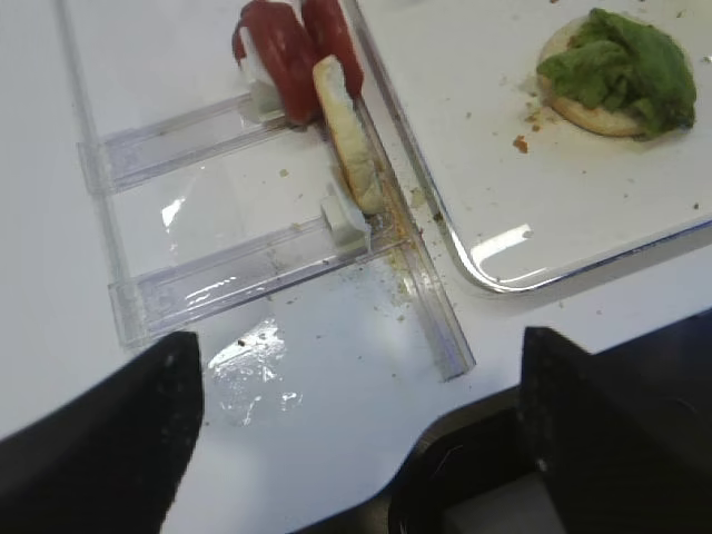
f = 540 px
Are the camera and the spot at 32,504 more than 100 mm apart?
no

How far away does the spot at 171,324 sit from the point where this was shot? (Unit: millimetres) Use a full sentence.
The photo places the spot at 171,324 at a depth of 322 mm.

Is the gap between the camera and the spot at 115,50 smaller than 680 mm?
yes

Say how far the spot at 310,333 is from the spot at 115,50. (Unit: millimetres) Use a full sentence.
The actual distance between the spot at 310,333 and the spot at 115,50 is close to 247 mm.

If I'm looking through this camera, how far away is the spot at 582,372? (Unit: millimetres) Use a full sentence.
The camera sees the spot at 582,372 at a depth of 94 mm.

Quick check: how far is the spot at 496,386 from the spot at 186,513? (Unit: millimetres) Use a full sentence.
In the real scene, the spot at 496,386 and the spot at 186,513 are separated by 180 mm, point to point.

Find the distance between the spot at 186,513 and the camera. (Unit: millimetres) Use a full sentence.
In this image, the depth of the spot at 186,513 is roughly 290 mm.

